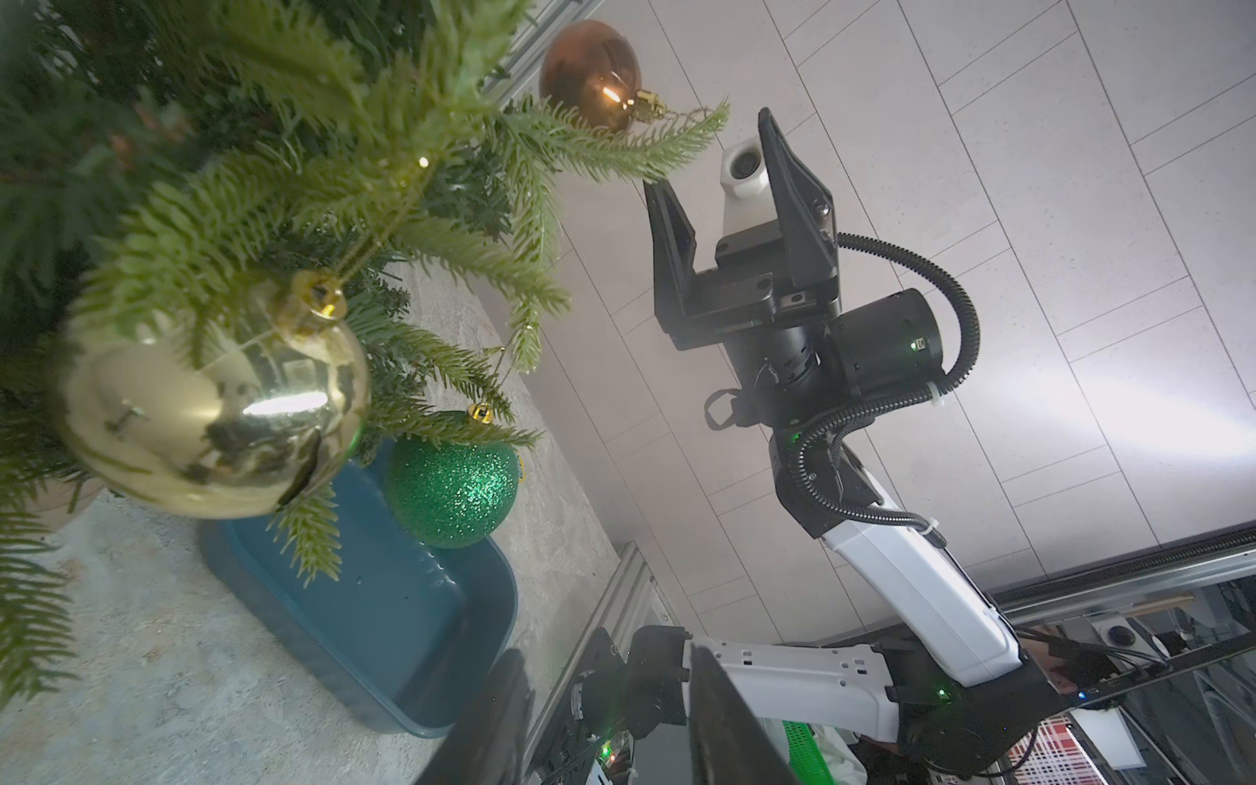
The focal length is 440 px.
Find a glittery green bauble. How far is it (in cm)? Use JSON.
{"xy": [451, 486], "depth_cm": 17.7}
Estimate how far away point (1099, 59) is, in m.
0.496
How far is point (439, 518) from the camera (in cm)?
17.8
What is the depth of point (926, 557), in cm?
35.2
